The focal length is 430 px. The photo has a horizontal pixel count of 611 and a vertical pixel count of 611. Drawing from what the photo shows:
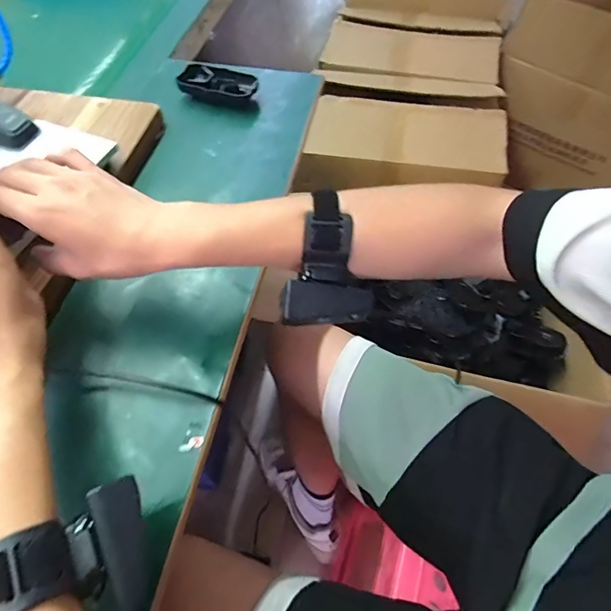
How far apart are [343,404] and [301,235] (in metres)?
0.298

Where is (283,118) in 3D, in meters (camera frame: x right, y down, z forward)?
(-0.029, -0.250, 0.546)

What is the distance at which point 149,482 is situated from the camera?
333mm

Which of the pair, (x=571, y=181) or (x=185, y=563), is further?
(x=571, y=181)

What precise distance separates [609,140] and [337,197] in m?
1.427

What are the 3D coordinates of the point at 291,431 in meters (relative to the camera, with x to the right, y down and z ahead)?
(-0.024, 0.197, 0.704)

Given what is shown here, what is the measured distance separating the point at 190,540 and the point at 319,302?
28.8cm

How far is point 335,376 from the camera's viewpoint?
552mm

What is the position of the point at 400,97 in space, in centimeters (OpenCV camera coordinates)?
(24.0, -53.4, 106.0)

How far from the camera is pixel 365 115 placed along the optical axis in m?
1.053

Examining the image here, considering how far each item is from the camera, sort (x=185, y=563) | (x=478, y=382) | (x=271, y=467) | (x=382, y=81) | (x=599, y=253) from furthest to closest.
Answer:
1. (x=382, y=81)
2. (x=271, y=467)
3. (x=478, y=382)
4. (x=185, y=563)
5. (x=599, y=253)

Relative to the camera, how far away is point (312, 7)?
126.4 centimetres

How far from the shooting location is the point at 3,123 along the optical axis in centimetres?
41.8

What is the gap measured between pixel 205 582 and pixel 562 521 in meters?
0.341

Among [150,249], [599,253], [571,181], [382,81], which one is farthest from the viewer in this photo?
[571,181]

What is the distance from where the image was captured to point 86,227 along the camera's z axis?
29.5 cm

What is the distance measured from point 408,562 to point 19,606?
474mm

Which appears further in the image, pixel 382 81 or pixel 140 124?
pixel 382 81

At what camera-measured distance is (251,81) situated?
55.4 cm

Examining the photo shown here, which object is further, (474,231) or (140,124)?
(140,124)

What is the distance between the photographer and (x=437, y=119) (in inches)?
41.63

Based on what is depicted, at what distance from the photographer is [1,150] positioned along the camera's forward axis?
443mm

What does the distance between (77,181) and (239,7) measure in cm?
118.7
